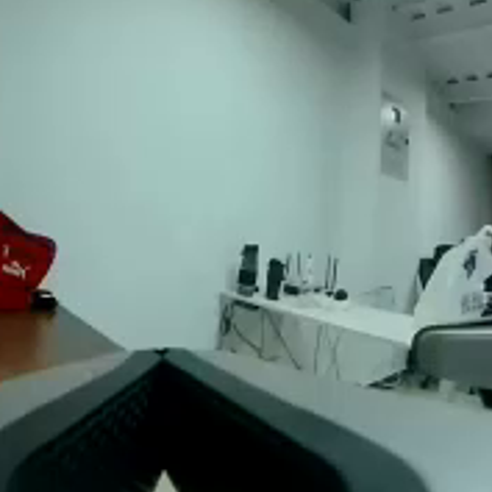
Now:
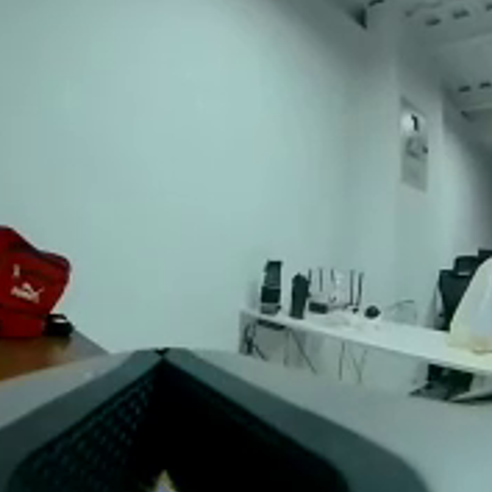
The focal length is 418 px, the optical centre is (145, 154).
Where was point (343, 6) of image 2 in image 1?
[327, 1]
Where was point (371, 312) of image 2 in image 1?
[340, 295]
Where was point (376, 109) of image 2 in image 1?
[358, 102]
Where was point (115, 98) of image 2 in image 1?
[99, 92]
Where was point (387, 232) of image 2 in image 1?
[365, 220]
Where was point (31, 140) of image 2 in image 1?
[21, 131]
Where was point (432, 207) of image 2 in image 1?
[413, 197]
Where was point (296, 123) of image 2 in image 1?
[276, 115]
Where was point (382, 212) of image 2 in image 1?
[360, 201]
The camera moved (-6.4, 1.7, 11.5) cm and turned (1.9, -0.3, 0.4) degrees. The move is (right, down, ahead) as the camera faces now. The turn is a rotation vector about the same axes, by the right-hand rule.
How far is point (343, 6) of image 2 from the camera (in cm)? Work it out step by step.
Same point in image 1: (327, 1)
Lens distortion: too large to triangulate
Depth ~ 266.7 cm
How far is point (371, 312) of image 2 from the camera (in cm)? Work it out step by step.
Same point in image 1: (340, 295)
Lens distortion: too large to triangulate
Depth ~ 151.0 cm
